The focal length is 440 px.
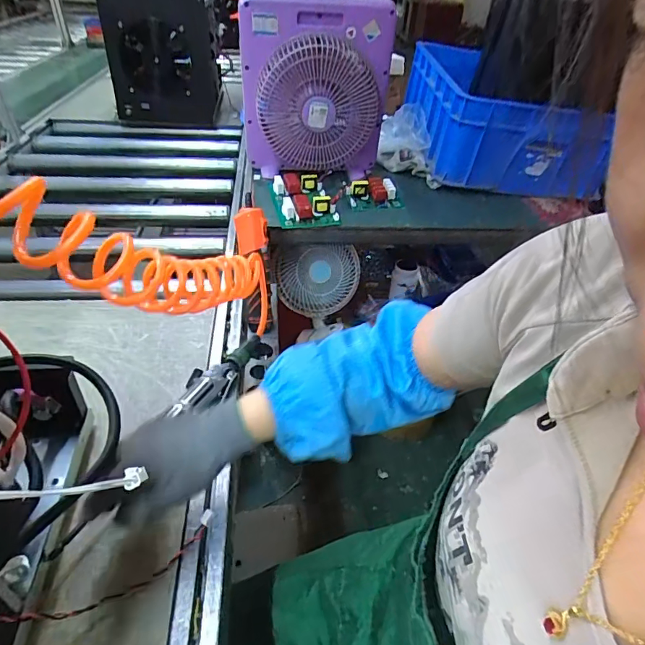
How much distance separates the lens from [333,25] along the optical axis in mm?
860

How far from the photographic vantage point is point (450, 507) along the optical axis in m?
0.278

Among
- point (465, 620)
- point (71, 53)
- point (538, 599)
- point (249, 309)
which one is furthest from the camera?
point (71, 53)

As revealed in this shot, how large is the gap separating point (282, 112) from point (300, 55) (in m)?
0.109

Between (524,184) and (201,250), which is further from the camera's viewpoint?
(524,184)

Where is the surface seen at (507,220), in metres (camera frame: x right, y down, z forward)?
(0.437, -0.239, 1.036)

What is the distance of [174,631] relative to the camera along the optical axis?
37.6 cm

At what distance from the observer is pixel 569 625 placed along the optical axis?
0.192 metres

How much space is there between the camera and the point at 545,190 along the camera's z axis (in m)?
1.026

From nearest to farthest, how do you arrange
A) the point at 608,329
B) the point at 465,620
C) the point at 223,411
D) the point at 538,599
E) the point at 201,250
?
the point at 608,329
the point at 538,599
the point at 465,620
the point at 223,411
the point at 201,250

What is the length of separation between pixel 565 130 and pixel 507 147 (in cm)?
13.0

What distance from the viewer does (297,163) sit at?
996 mm

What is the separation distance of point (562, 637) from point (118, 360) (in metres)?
0.571

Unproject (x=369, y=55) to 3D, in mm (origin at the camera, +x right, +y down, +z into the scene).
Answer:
(97, -556, 916)

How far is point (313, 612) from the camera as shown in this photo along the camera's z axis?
50.9 cm

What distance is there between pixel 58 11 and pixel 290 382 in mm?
2191

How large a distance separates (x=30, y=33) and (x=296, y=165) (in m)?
1.781

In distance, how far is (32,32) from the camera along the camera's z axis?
194.0 cm

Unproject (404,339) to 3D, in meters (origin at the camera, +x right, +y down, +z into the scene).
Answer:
(0.076, 0.016, 0.409)

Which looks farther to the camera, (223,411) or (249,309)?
(249,309)

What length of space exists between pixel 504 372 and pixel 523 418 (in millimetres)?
35

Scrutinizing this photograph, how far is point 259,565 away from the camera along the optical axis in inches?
46.85

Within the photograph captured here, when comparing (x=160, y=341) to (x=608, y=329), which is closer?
(x=608, y=329)
